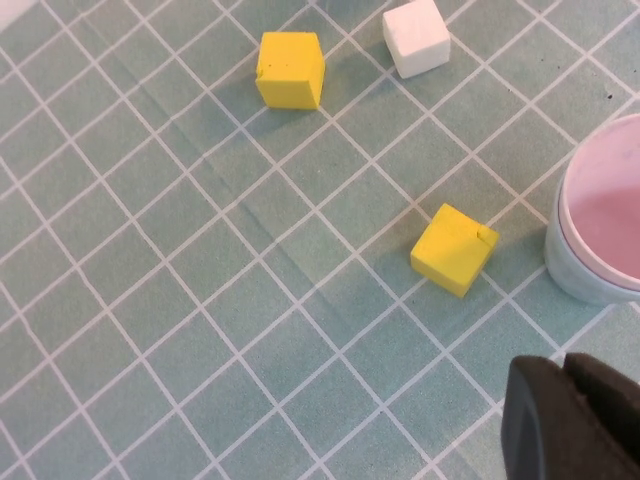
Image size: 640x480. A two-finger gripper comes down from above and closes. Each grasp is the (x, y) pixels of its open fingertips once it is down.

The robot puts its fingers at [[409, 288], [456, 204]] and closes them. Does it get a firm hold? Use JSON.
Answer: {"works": true}

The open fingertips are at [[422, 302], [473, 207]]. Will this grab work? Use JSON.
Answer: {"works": true}

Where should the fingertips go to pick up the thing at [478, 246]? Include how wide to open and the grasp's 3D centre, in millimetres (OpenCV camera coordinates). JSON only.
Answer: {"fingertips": [[422, 307], [476, 203]], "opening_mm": 70, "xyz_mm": [74, 5, 357]}

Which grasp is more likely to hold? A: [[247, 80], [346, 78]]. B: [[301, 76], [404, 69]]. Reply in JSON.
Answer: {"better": "A", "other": "finger_hits_object"}

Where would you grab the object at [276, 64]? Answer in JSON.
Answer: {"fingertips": [[254, 78], [338, 81]]}

